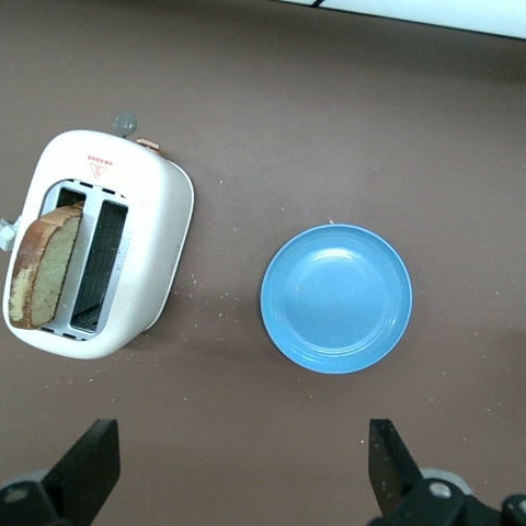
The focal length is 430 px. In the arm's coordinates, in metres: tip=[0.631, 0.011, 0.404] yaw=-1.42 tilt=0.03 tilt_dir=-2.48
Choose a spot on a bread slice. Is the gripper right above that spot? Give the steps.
Bread slice: pixel (45, 249)
Spot straight below the gripper: (260, 279)
Error right in the image ≈ -0.170 m
Error up in the image ≈ 0.060 m
Image right, in the arm's axes = (cos(yaw), sin(yaw)) = (cos(-1.42), sin(-1.42)) = (0.150, -0.989)
Image up, in the arm's axes = (-sin(yaw), cos(yaw)) = (0.989, 0.150)
Move = error right * image right + error up * image up = -0.170 * (0.150, -0.989) + 0.060 * (0.989, 0.150) = (0.034, 0.177) m
Target = tip + move = (0.631, 0.011) + (0.034, 0.177) = (0.665, 0.188) m
Length of the move = sqrt(0.034^2 + 0.177^2) = 0.180 m
Lined up (within 0.02 m)? 0.180 >= 0.02, so no
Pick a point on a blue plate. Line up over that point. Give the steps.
Blue plate: pixel (338, 287)
Spot straight below the gripper: (260, 279)
Error right in the image ≈ 0.104 m
Error up in the image ≈ -0.013 m
Image right, in the arm's axes = (cos(yaw), sin(yaw)) = (cos(-1.42), sin(-1.42)) = (0.150, -0.989)
Image up, in the arm's axes = (-sin(yaw), cos(yaw)) = (0.989, 0.150)
Move = error right * image right + error up * image up = 0.104 * (0.150, -0.989) + (-0.013) * (0.989, 0.150) = (0.003, -0.105) m
Target = tip + move = (0.631, 0.011) + (0.003, -0.105) = (0.634, -0.094) m
Length of the move = sqrt(0.003^2 + (-0.105)^2) = 0.105 m
Already lined up (within 0.02 m)? 0.105 >= 0.02, so no
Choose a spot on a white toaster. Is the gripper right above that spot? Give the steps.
White toaster: pixel (135, 194)
Spot straight below the gripper: (260, 279)
Error right in the image ≈ -0.112 m
Error up in the image ≈ 0.106 m
Image right, in the arm's axes = (cos(yaw), sin(yaw)) = (cos(-1.42), sin(-1.42)) = (0.150, -0.989)
Image up, in the arm's axes = (-sin(yaw), cos(yaw)) = (0.989, 0.150)
Move = error right * image right + error up * image up = -0.112 * (0.150, -0.989) + 0.106 * (0.989, 0.150) = (0.088, 0.127) m
Target = tip + move = (0.631, 0.011) + (0.088, 0.127) = (0.719, 0.138) m
Length of the move = sqrt(0.088^2 + 0.127^2) = 0.155 m
Lined up (within 0.02 m)? 0.155 >= 0.02, so no
